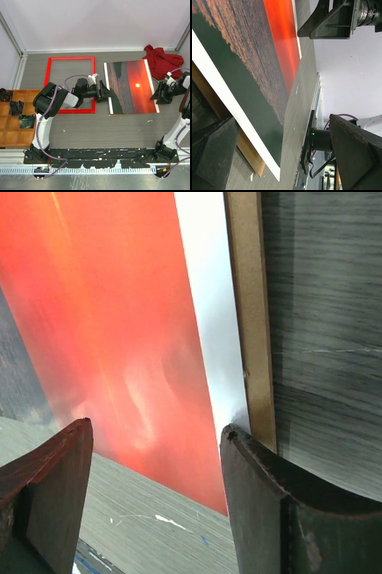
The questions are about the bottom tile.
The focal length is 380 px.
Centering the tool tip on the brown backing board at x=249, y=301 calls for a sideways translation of 2.8 cm right.
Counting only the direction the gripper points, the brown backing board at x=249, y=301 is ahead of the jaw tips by 0.8 cm.
